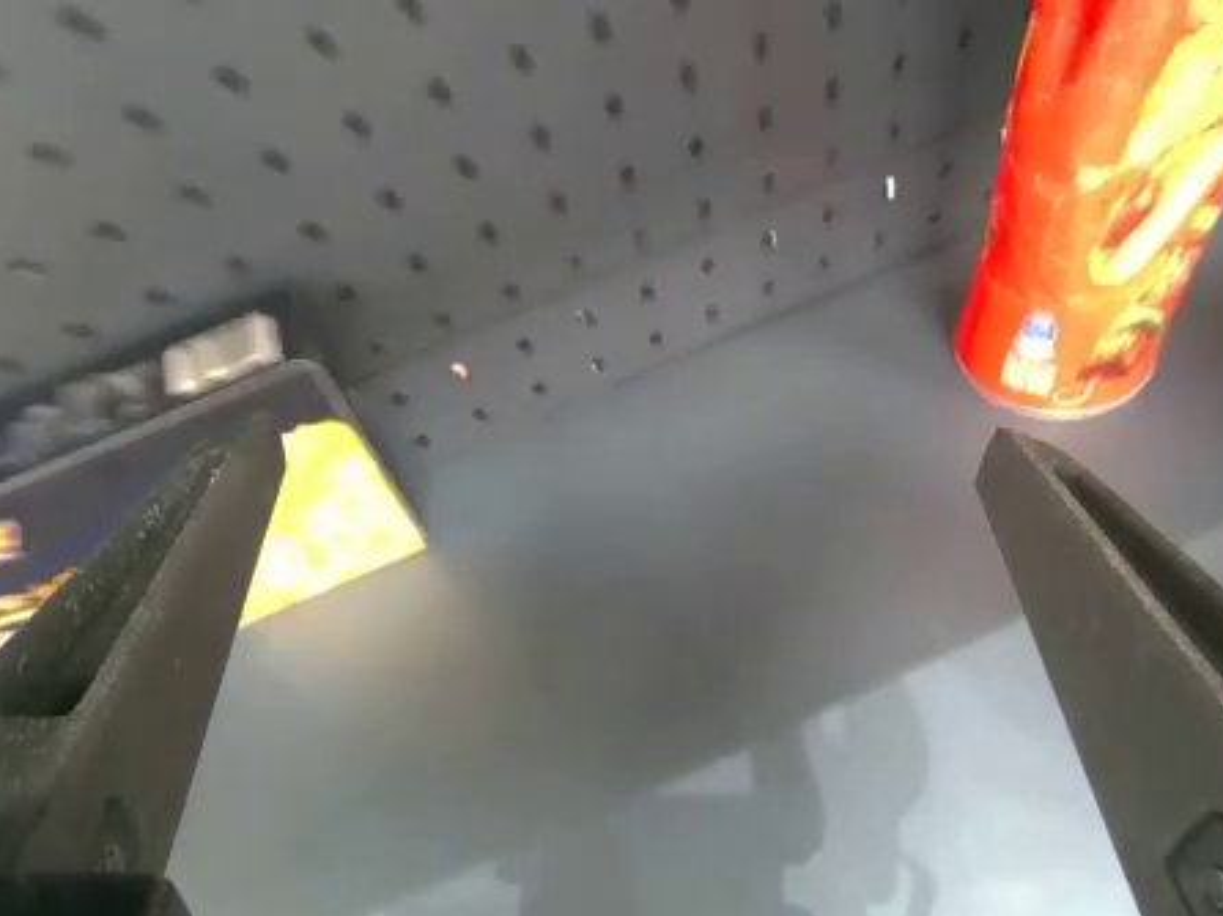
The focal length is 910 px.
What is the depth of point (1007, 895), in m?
0.237
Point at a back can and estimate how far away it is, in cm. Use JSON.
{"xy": [1120, 190], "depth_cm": 24.0}
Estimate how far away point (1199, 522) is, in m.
0.288
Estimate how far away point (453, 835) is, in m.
0.275
